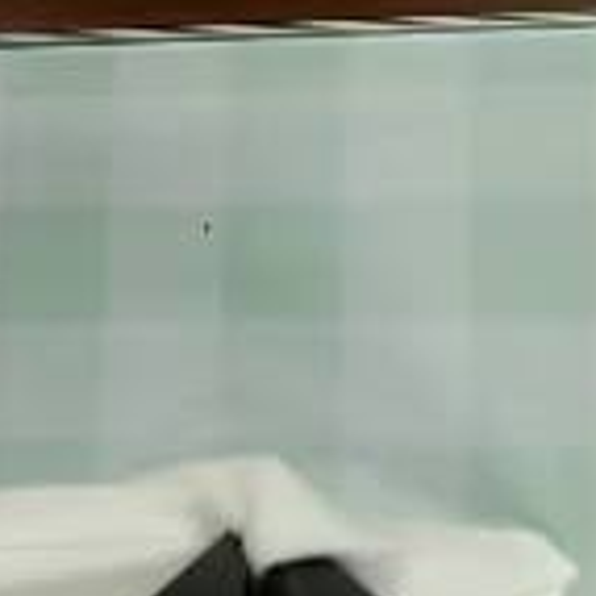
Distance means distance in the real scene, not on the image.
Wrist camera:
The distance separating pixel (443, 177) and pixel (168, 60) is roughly 9.9 centimeters.
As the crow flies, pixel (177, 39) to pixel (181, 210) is 5.9 centimeters.
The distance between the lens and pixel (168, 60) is 32.3 centimeters.
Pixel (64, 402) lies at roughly 30.8 centimeters from the camera.
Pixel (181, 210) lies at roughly 31.5 centimeters from the camera.
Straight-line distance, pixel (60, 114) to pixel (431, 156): 12.5 centimeters.
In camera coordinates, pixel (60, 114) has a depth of 32.5 centimeters.
